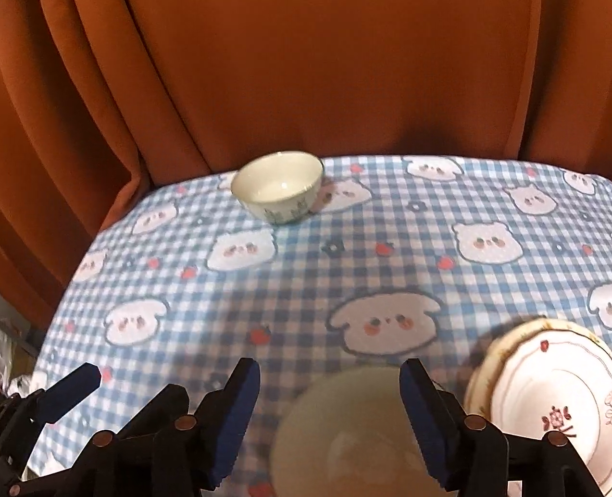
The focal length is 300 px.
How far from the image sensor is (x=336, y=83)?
418 mm

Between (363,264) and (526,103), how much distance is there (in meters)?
0.414

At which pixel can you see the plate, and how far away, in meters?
(567, 407), 0.161 meters

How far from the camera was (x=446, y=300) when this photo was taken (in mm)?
296

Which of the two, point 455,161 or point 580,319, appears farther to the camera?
point 455,161

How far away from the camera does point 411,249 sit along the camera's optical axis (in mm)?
353

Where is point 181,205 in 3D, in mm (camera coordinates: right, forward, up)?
(-232, 514, 85)

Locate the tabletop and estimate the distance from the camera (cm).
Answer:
[427, 258], 34.3 cm

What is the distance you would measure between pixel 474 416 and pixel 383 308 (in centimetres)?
24.0

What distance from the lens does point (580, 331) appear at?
0.190 metres

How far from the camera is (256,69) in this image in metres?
0.404

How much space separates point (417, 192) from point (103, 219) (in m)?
0.670

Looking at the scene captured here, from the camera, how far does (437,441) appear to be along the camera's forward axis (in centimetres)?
6.5

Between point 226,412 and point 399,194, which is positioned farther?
point 399,194

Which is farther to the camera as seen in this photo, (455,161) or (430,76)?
(455,161)

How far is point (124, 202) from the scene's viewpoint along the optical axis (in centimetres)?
51.9

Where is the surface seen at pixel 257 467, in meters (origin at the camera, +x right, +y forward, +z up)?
(-0.048, 0.210, -0.193)

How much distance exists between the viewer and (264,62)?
1.294ft

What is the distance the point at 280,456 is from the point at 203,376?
0.526 feet
